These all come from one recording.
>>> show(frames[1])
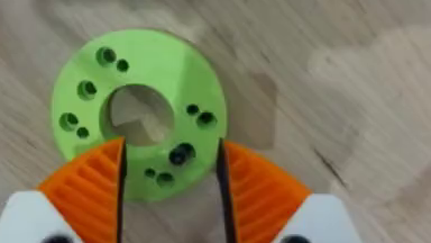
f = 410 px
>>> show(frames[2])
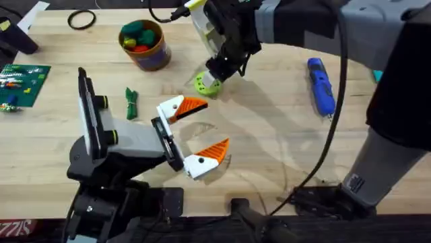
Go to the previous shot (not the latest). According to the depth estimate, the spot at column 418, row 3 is 21.4 cm from the camera.
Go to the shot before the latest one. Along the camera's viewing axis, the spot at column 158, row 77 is 19.6 cm out.
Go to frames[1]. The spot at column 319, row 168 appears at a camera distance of 23.3 cm.
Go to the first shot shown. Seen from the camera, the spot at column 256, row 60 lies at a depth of 21.6 cm.
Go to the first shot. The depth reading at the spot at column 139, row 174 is 21.1 cm.
